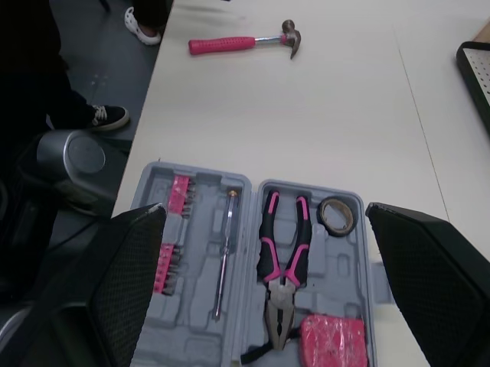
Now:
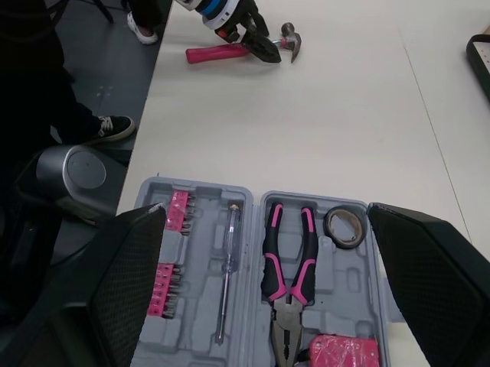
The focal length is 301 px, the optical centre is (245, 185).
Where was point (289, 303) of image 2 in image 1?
[283, 284]
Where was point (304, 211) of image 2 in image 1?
[299, 199]
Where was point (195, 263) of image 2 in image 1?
[194, 245]
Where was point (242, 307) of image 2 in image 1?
[238, 287]
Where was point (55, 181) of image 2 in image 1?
[55, 164]
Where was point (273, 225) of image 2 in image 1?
[270, 212]
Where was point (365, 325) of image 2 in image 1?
[353, 306]
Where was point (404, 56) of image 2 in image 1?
[398, 57]
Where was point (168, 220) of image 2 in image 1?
[169, 207]
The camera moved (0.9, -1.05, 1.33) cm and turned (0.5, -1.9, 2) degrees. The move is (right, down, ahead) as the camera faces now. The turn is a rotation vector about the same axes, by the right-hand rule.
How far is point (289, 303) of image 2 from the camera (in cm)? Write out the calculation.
Same point in image 1: (283, 284)
Lens distortion: small
Without the rotation = (283, 284) rotated by (-0.5, 1.9, -2) degrees = (297, 286)
Disparity in y = 286 - 303 = -17 px
Pixels from centre = 286 - 185 = 101 px
Depth = (focal length * move down - pixels from centre * move ahead) / disparity = (301 * (-1.05) - 101 * 1.33) / (-17) = (-316.05 - 134.33) / (-17) = -450.38 / (-17) = 26.5 cm
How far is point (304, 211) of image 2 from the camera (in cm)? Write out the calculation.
Same point in image 1: (299, 199)
Lens distortion: small
Without the rotation = (299, 199) rotated by (-0.5, 1.9, -2) degrees = (310, 200)
Disparity in y = 200 - 211 = -11 px
Pixels from centre = 200 - 185 = 15 px
Depth = (focal length * move down - pixels from centre * move ahead) / disparity = (301 * (-1.05) - 15 * 1.33) / (-11) = (-316.05 - 19.95) / (-11) = -336 / (-11) = 30.5 cm
